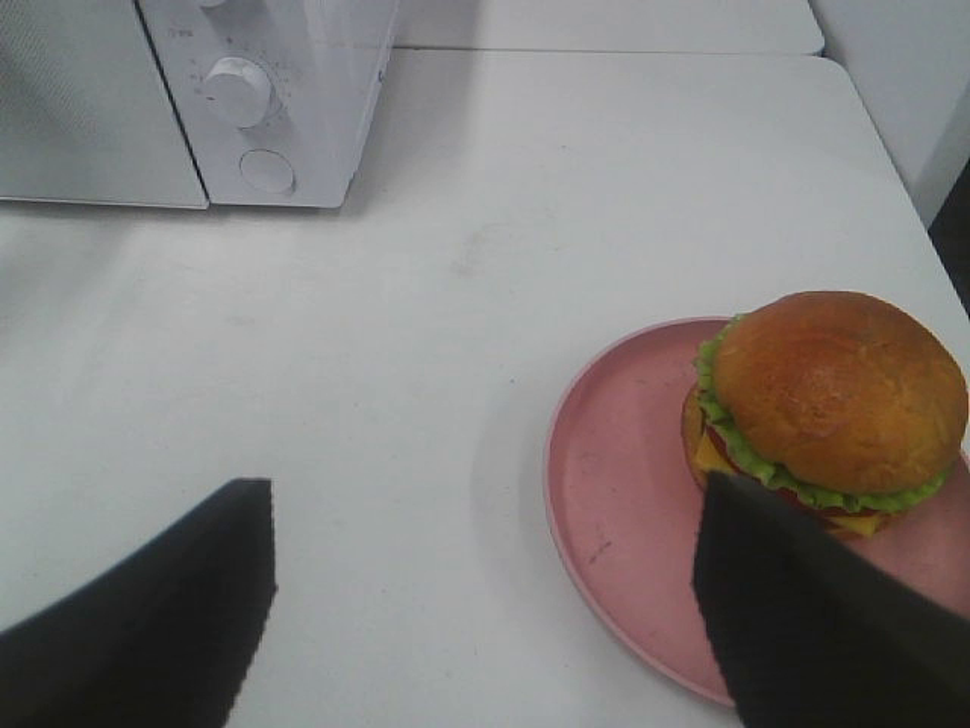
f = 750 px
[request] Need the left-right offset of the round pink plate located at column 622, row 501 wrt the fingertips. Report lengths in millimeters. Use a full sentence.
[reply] The side offset from the fingertips to the round pink plate works out to 75 millimetres to the right.
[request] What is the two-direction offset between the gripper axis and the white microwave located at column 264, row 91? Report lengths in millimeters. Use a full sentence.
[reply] In the plane normal to the approach direction, the tool must move to align with the white microwave by 121 millimetres to the left and 46 millimetres up.
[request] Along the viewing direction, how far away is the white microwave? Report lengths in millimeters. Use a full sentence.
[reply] The z-distance from the camera to the white microwave is 444 millimetres.
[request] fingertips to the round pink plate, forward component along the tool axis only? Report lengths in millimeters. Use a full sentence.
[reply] Depth-wise, along the approach, the round pink plate lies in front of the fingers by 229 millimetres.
